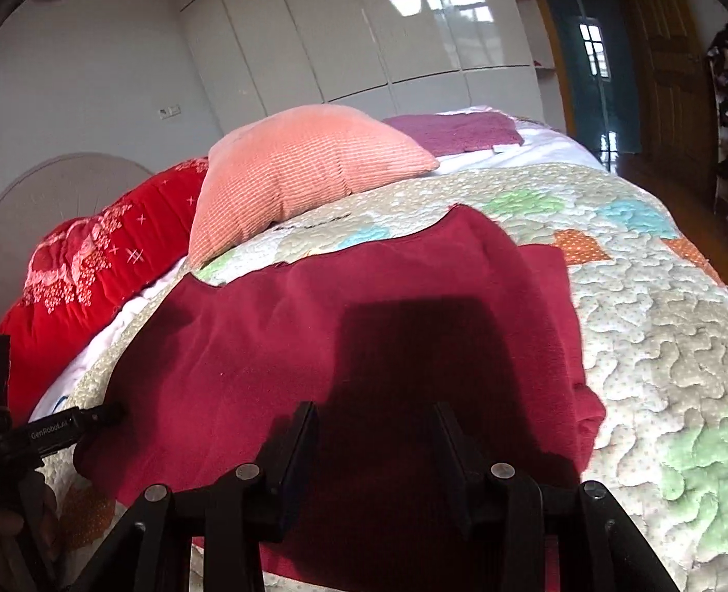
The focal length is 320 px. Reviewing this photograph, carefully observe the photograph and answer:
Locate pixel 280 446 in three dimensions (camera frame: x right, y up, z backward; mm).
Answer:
(-26, -45, -86)

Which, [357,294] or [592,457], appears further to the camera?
[357,294]

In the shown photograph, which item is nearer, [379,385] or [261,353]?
[379,385]

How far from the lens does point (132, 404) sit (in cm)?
20.9

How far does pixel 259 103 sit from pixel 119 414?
227.8 centimetres

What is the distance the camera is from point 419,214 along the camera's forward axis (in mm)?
365

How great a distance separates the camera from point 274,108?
1.88 meters

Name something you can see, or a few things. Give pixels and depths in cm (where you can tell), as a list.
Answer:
- wooden door [676,81]
- purple towel [453,130]: 61.5 cm

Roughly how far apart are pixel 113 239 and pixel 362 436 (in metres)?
0.63

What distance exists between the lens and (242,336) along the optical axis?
225 mm

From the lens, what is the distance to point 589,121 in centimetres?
195.7

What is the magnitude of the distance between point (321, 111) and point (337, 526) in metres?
0.58

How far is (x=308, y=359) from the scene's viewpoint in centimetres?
18.5

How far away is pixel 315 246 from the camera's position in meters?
0.37

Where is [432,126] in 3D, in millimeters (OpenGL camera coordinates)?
(159, 409, -678)

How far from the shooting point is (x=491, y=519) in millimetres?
57

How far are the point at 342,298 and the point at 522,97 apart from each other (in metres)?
1.96

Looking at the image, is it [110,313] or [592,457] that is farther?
[110,313]
